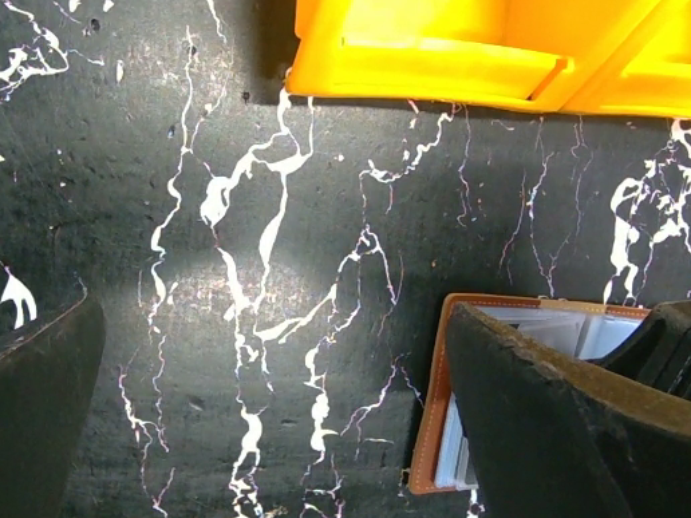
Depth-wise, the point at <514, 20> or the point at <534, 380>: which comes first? the point at <534, 380>
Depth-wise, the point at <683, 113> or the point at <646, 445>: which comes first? the point at <646, 445>
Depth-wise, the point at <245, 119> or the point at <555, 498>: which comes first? the point at <555, 498>
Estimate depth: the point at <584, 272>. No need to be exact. around 13 inches
